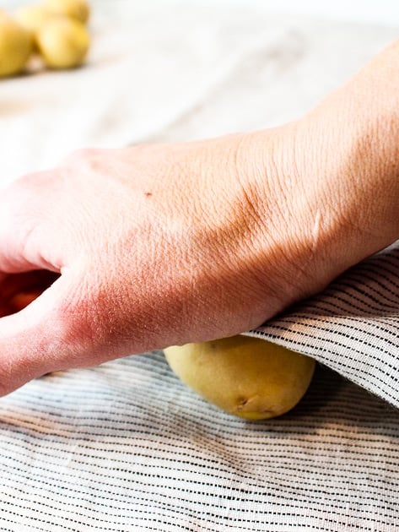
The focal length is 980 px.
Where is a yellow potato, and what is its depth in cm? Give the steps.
Location: (244, 374)
Endpoints: (166, 359), (306, 386)
Size in the image = √((306 - 166)² + (386 - 359)²) = 143 px
Actual size ≈ 5.3 cm
Distance from the camera = focal length × actual size / size in the image = 980 × 5.3 / 143 = 36.3 cm
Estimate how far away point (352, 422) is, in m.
0.369
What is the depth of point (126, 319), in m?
0.338
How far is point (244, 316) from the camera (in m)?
0.349
